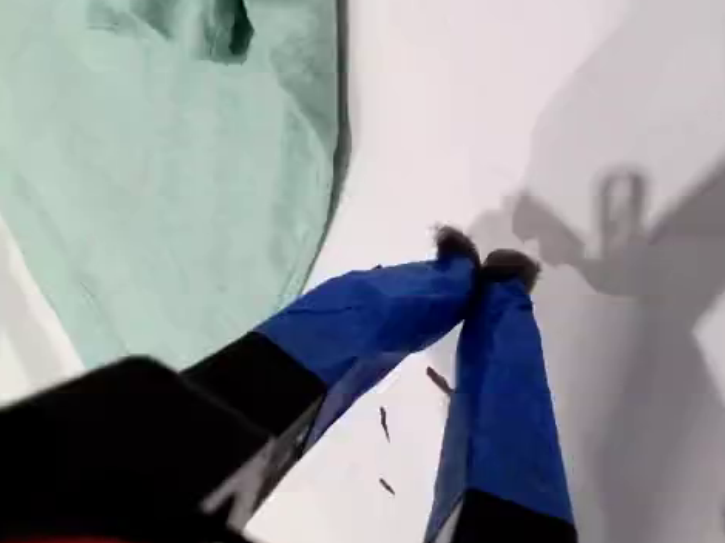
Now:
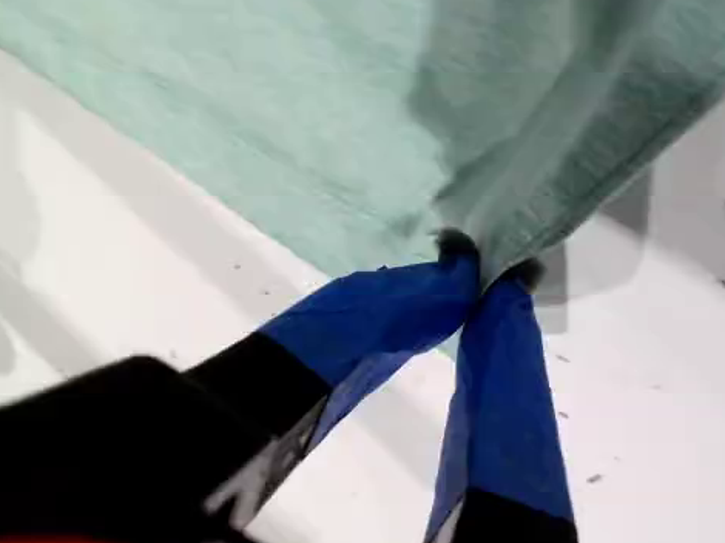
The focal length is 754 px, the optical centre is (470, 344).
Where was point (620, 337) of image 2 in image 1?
[334, 520]
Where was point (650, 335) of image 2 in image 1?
[352, 519]
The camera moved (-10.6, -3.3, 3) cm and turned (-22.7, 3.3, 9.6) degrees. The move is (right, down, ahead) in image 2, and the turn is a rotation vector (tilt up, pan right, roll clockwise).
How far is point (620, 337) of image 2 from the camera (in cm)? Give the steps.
Match in image 1: (334, 520)
Lens distortion: small
Corrected for the turn = (334, 520) rotated by (22.7, -3.3, -9.6) degrees = (297, 242)
Shift in x = 297 - 620 = -323 px
Pixels from centre = 297 - 470 = -173 px
Depth = (focal length * move right - pixels from centre * move ahead) / shift = (754 * (-10.6) - (-173) * 3) / (-323) = (-7992.4 - (-519)) / (-323) = -7473.4 / (-323) = 23.1 cm
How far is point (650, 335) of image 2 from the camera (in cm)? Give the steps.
Match in image 1: (352, 519)
Lens distortion: small
Corrected for the turn = (352, 519) rotated by (22.7, -3.3, -9.6) degrees = (315, 238)
Shift in x = 315 - 650 = -335 px
Pixels from centre = 315 - 470 = -155 px
Depth = (focal length * move right - pixels from centre * move ahead) / shift = (754 * (-10.6) - (-155) * 3) / (-335) = (-7992.4 - (-465)) / (-335) = -7527.4 / (-335) = 22.5 cm
